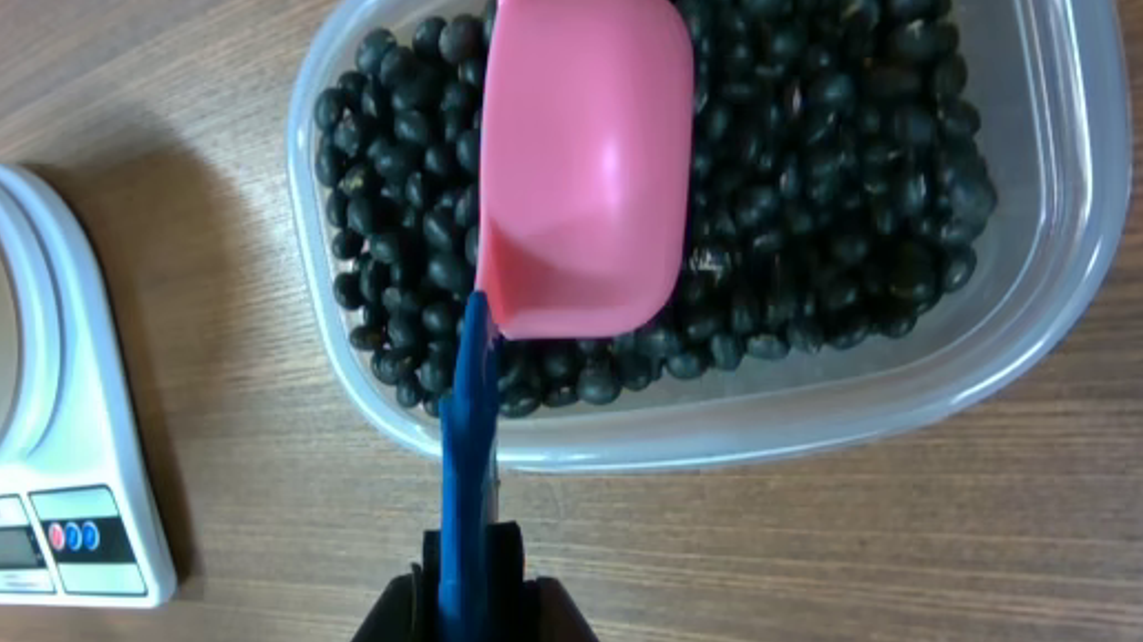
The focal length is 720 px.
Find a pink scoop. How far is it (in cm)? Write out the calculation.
Position in the image: (588, 102)
Opposite edges: (481, 154), (687, 164)
Size in the image = √((687 - 481)² + (164 - 154)²) = 206 px
Real size ≈ 3.8 cm
Distance = focal length · real size / size in the image = 720 · 3.8 / 206 = 13.3 cm
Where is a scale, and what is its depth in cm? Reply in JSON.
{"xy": [52, 505], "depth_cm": 33.8}
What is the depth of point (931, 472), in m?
0.187
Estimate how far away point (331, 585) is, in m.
0.292
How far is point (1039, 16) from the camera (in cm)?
11.1
